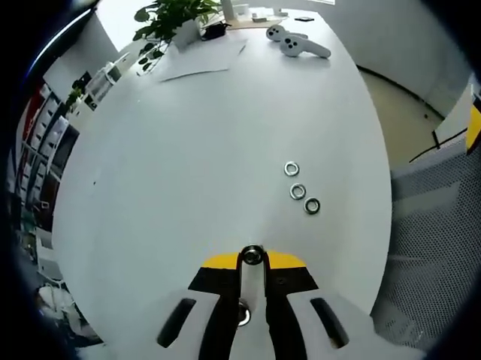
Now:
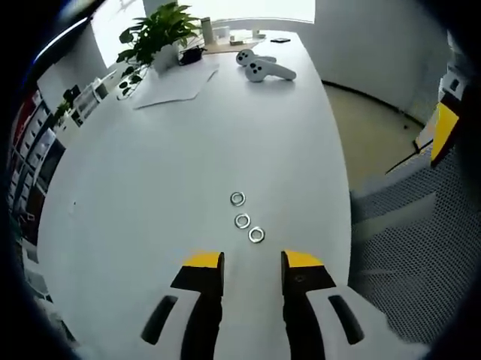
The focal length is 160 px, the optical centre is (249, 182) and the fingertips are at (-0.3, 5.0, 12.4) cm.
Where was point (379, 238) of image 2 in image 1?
[407, 221]
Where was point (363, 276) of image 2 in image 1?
[392, 260]
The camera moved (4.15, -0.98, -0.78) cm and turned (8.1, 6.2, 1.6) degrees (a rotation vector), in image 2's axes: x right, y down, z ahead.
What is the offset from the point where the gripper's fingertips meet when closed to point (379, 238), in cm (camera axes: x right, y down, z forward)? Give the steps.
In image 1: (407, 221)
Lens distortion: too large to triangulate
Estimated depth ≈ 15.0 cm
Right of the camera ≈ 17.5 cm
Down from the camera ≈ 7.5 cm
Offset = (right, down, depth) - fingertips = (17.5, 7.5, 15.0) - (-0.3, 5.0, 12.4) = (17.8, 2.5, 2.6) cm
Would the fingertips close on that exact spot? no
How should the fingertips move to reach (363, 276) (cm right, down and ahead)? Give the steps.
In image 1: (392, 260)
Lens distortion: too large to triangulate
Estimated depth ≈ 14.5 cm
Right of the camera ≈ 15.4 cm
Down from the camera ≈ 12.7 cm
Offset = (right, down, depth) - fingertips = (15.4, 12.7, 14.5) - (-0.3, 5.0, 12.4) = (15.7, 7.7, 2.1) cm
Would the fingertips close on that exact spot? no
